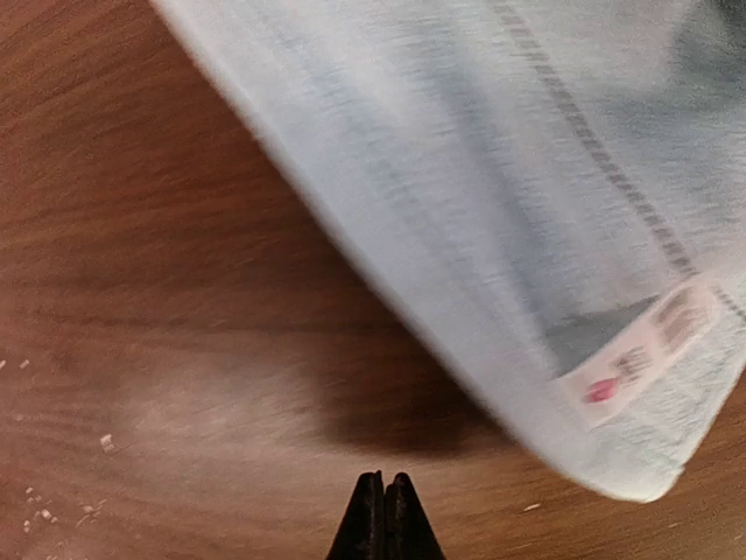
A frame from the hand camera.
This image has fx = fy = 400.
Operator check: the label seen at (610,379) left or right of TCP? That's right.
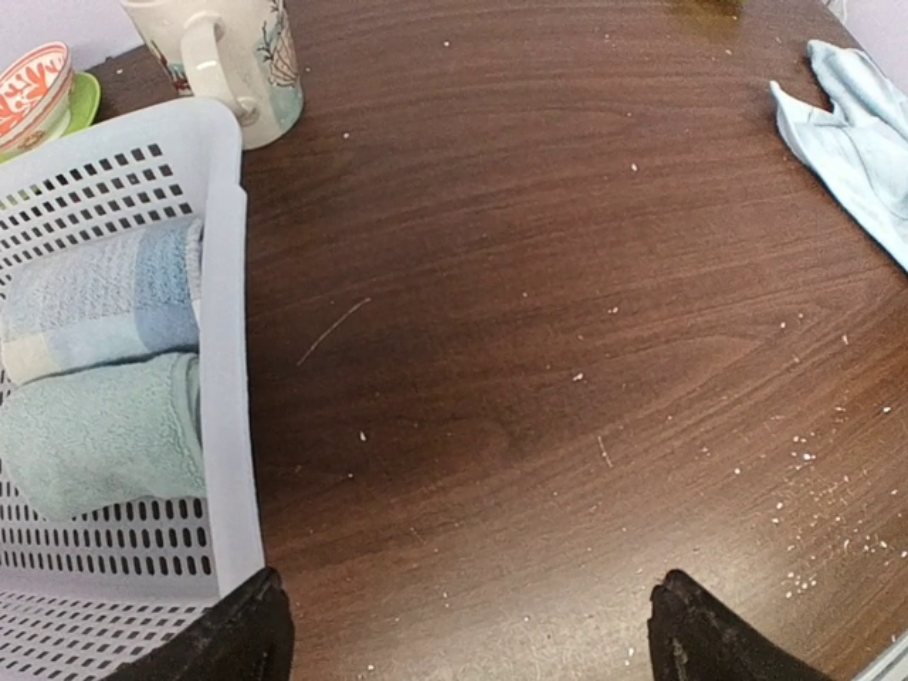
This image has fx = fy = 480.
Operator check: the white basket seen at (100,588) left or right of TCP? That's left.
